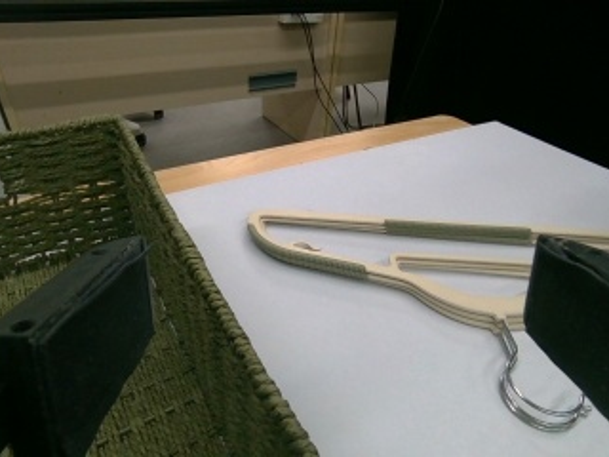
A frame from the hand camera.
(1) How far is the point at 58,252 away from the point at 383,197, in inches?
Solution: approximately 13.2 inches
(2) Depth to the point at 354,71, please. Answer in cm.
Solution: approximately 178.8 centimeters
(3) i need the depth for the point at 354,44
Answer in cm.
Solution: approximately 171.3 centimeters
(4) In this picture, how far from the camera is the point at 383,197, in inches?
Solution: approximately 19.0 inches
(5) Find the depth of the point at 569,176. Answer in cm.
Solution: approximately 56.1 centimeters
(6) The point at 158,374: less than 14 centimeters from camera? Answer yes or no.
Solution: no
